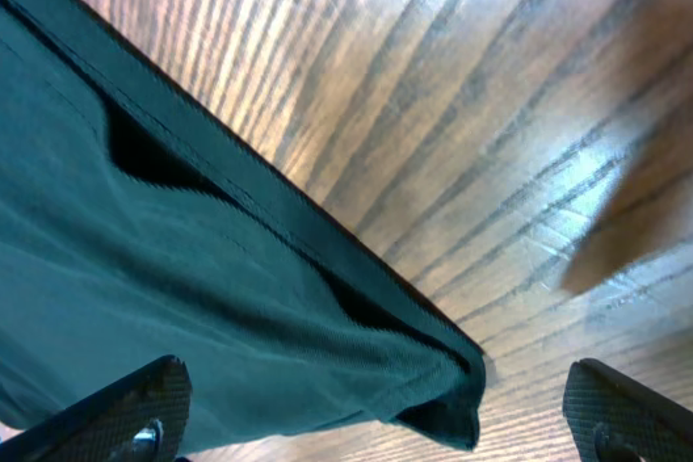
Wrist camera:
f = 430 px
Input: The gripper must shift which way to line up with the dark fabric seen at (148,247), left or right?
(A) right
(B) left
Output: (B)
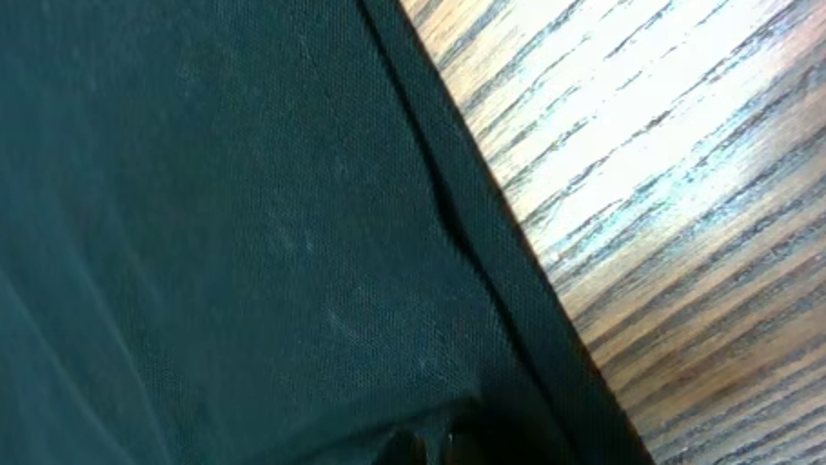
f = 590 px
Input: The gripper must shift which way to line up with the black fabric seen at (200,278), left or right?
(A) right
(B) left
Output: (B)
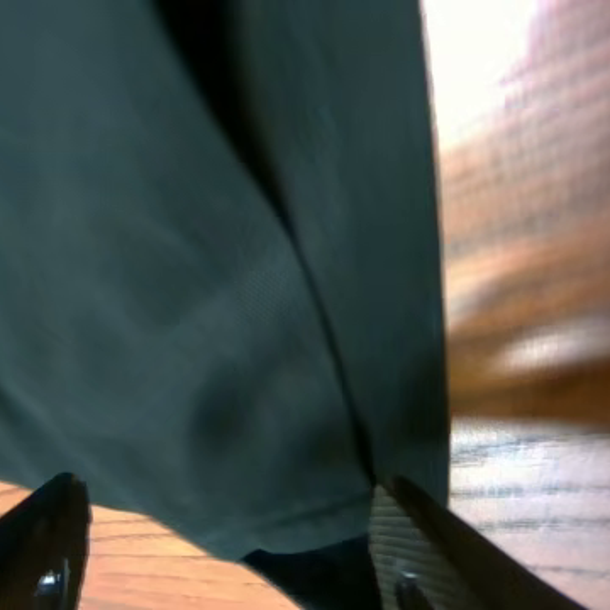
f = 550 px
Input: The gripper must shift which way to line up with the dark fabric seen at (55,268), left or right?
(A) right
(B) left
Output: (B)
